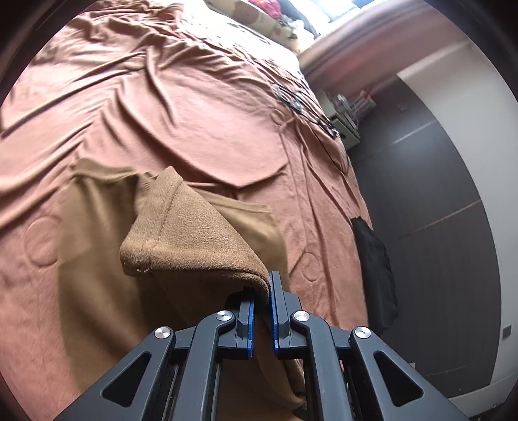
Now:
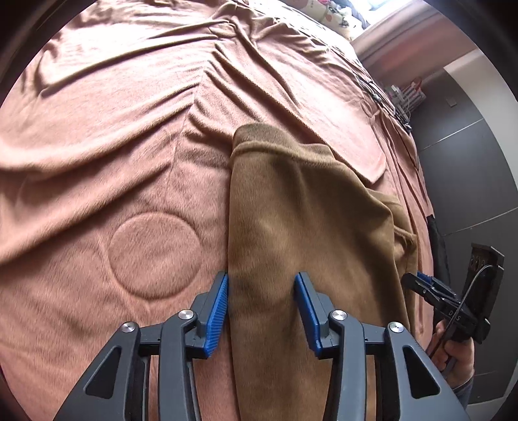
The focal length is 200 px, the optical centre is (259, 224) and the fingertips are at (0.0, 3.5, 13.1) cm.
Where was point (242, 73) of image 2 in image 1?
[128, 106]
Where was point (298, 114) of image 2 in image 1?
[166, 134]
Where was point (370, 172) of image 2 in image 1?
[244, 178]
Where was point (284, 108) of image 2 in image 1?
[149, 133]
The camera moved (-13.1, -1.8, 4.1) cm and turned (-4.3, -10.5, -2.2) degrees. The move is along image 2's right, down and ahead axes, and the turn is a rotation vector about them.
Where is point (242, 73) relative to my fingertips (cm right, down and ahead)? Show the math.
In image 1: (128, 106)
Lens distortion: too large to triangulate
Depth by eye ≈ 19.1 cm
Right of the camera ≈ -2.1 cm
Down from the camera ≈ -18.4 cm
Offset = (right, down, depth) - fingertips = (-2.1, -18.4, 19.1) - (0.0, 3.5, 13.1) = (-2.1, -21.9, 6.0) cm
Between the fingers? no
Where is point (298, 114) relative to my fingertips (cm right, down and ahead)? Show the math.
In image 1: (166, 134)
Lens distortion: too large to triangulate
Depth by eye ≈ 22.5 cm
Right of the camera ≈ 4.9 cm
Down from the camera ≈ -14.2 cm
Offset = (right, down, depth) - fingertips = (4.9, -14.2, 22.5) - (0.0, 3.5, 13.1) = (4.9, -17.7, 9.4) cm
Between the fingers? no
